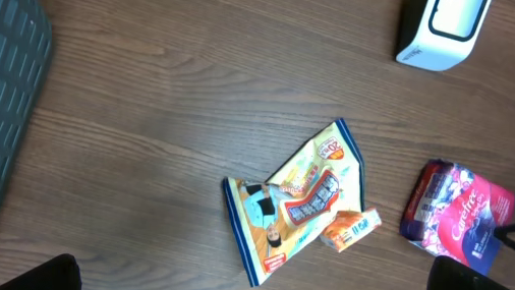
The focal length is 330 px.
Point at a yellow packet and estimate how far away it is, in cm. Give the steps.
Pixel: (282, 209)
Edges: (235, 235), (364, 167)
Size in pixels = sqrt((364 - 235)^2 + (235 - 167)^2) = 146 px
Actual size: about 19.9 cm
Distance from the camera = focal length * actual size / size in pixels = 330 * 19.9 / 146 = 45.0 cm
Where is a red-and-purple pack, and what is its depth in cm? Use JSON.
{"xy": [458, 207], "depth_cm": 45.3}
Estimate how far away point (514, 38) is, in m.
0.545
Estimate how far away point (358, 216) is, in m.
0.432
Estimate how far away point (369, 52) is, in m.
0.500
